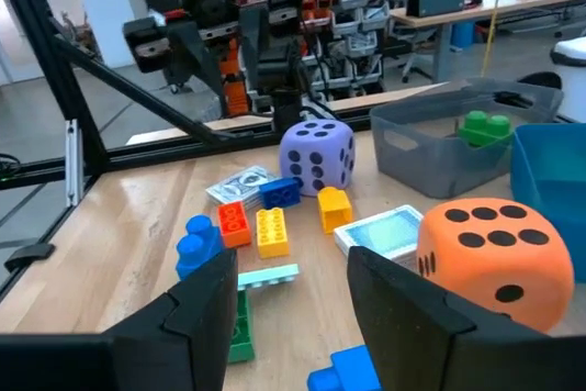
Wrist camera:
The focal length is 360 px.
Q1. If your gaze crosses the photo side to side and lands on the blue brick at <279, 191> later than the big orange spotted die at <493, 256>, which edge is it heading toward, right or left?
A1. left

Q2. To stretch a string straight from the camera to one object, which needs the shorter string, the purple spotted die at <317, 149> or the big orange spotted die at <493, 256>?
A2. the big orange spotted die

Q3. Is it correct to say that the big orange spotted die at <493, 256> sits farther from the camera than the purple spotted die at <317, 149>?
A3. no

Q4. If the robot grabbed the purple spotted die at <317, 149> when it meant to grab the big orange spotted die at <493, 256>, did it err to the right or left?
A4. left

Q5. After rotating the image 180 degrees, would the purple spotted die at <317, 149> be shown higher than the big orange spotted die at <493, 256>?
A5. no

